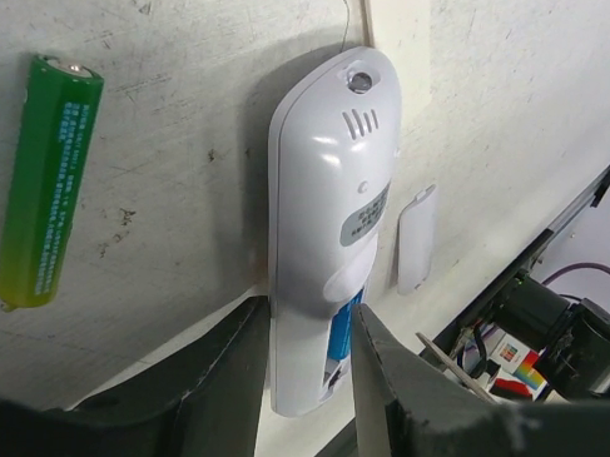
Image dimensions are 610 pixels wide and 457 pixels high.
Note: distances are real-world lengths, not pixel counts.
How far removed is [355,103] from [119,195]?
0.179 ft

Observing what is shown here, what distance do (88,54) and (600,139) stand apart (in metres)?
0.520

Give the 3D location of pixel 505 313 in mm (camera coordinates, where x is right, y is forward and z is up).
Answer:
(204, 489, -87)

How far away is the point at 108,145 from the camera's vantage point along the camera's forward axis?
3.73 inches

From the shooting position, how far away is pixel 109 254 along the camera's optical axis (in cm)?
10.9

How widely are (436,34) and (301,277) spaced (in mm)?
89

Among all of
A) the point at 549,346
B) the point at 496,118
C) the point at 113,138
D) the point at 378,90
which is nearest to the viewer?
the point at 113,138

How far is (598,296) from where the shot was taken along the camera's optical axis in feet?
2.469

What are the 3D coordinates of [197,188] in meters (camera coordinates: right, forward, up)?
(-0.025, 0.117, 0.009)

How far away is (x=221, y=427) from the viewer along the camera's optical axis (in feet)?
0.277

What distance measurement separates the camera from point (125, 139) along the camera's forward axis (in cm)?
9.7

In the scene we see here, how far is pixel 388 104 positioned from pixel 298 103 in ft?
0.075

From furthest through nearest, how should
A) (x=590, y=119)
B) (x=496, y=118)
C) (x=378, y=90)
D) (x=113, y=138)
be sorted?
(x=590, y=119), (x=496, y=118), (x=378, y=90), (x=113, y=138)

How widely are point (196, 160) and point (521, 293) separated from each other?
0.450 meters

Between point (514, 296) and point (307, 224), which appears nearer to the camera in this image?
point (307, 224)

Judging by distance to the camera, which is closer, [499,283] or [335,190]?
[335,190]

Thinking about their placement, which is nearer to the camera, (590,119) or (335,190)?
(335,190)

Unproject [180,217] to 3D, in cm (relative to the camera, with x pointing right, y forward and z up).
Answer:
(-2.9, 11.9, 0.3)

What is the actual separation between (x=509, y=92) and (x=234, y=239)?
16.2 cm

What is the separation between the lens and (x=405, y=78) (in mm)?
154

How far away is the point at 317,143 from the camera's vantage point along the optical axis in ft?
0.361

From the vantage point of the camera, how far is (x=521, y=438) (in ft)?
0.101

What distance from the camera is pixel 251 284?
157 mm
